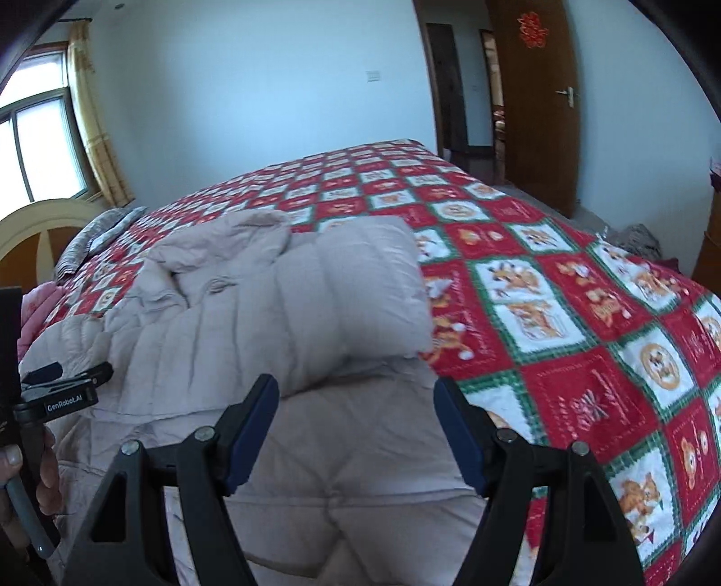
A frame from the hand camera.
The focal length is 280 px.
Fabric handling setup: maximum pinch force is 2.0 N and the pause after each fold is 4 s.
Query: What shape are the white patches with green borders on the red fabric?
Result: Square
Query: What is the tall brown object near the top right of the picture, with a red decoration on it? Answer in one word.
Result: Door
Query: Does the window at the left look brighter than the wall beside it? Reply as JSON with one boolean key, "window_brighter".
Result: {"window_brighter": true}
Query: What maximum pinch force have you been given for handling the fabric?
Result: The maximum pinch force is 2.0 N.
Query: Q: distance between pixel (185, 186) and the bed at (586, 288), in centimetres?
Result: 249.3 cm
